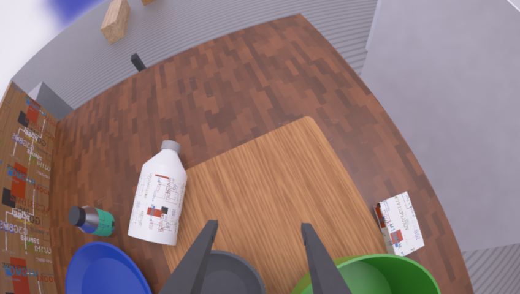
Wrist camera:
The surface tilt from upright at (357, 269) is 90 degrees.
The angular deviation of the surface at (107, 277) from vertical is 90 degrees.
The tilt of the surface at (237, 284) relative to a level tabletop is 0 degrees.
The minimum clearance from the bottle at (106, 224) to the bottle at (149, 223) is 6 centimetres.
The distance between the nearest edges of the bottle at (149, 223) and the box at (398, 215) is 26 centimetres.
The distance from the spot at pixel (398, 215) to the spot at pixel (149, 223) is 32 centimetres.
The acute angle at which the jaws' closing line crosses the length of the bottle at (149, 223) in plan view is 87 degrees.
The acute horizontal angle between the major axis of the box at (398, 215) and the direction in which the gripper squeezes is 75 degrees.
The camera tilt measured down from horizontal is 64 degrees.
